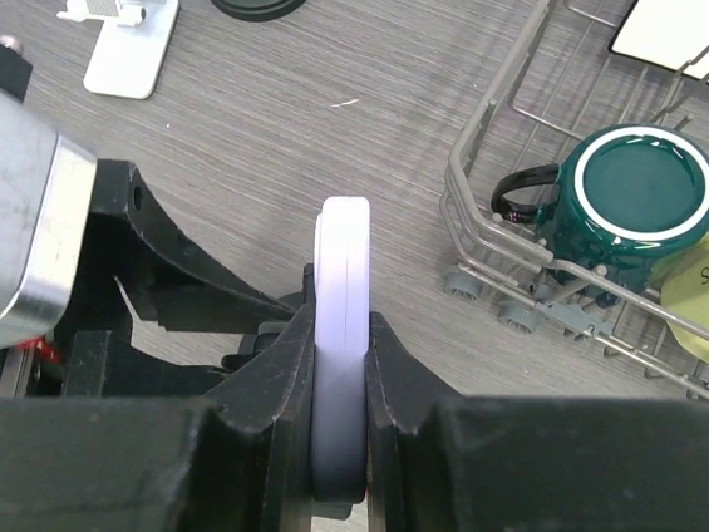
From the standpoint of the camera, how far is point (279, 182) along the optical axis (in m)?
0.414

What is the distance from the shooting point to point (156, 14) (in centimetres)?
44.8

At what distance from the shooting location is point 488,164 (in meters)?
0.405

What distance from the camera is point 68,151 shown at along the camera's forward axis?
0.106m

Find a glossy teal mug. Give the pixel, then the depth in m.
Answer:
(643, 190), 0.266 m

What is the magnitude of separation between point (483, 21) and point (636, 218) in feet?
0.856

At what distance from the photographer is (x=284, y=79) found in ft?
1.426

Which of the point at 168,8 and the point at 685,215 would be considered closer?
the point at 685,215

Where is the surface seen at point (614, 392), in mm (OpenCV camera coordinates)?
(191, 93, 361)

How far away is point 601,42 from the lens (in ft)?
1.386

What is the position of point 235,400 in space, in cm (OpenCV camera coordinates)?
(-1.9, 2.1, 7.8)

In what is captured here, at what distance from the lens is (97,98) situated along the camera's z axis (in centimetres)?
44.3

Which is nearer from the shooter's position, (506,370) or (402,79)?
(506,370)

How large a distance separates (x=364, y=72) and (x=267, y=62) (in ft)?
0.289

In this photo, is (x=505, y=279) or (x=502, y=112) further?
(x=502, y=112)

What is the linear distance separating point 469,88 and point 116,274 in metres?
0.346

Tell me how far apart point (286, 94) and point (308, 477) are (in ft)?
1.263

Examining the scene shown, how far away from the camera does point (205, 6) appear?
0.457 metres
